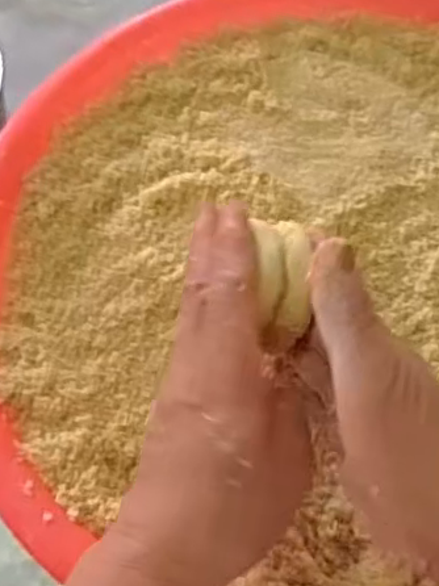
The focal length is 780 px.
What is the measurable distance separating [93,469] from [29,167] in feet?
0.659

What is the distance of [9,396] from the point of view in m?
0.429

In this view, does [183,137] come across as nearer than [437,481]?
No

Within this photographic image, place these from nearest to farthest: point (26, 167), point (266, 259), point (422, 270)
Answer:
1. point (266, 259)
2. point (422, 270)
3. point (26, 167)

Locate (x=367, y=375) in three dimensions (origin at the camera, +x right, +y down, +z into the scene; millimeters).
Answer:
(55, 30, 282)

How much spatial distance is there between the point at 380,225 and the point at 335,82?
0.361 feet

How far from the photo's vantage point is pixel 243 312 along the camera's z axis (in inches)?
12.92

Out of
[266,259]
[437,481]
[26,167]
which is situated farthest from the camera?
[26,167]

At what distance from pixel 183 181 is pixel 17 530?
0.221m

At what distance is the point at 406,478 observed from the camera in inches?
11.02

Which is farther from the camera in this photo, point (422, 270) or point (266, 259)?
point (422, 270)

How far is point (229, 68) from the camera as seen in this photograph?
52.3 centimetres

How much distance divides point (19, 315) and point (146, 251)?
83 mm

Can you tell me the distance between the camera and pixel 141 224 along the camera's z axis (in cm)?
48.0

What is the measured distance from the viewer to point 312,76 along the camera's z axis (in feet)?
1.683

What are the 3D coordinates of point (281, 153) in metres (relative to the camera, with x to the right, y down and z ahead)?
(0.041, -0.088, 0.493)

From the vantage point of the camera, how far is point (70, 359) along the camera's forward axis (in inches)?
17.74

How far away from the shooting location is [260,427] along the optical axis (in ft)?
1.026

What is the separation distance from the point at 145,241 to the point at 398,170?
16.2 cm

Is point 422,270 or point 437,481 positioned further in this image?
point 422,270

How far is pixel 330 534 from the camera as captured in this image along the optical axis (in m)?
0.398

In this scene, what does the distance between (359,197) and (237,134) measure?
91mm

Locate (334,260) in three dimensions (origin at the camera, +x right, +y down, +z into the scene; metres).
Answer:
(0.044, -0.012, 0.291)
